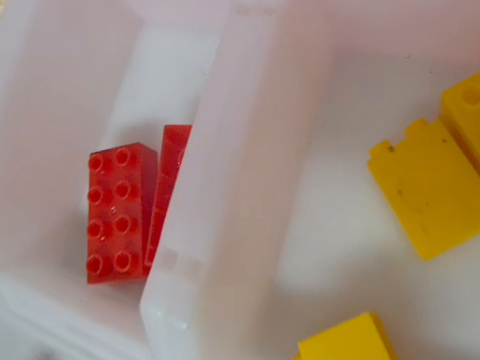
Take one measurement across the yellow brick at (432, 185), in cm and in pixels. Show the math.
Physical size ≈ 3.2 cm
Edges: (392, 210), (469, 163)
Size in pixels = √((469 - 392)² + (210 - 163)²) = 90 px
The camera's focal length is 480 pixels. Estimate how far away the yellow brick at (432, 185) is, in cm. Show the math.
Depth = focal length · physical size / size in pixels = 480 · 3.2 / 90 = 17.1 cm
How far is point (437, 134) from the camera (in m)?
0.183
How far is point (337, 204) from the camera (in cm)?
22.0
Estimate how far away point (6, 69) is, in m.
0.226
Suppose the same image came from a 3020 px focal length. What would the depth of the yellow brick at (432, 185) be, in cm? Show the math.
Depth = focal length · physical size / size in pixels = 3020 · 3.2 / 90 = 107.4 cm
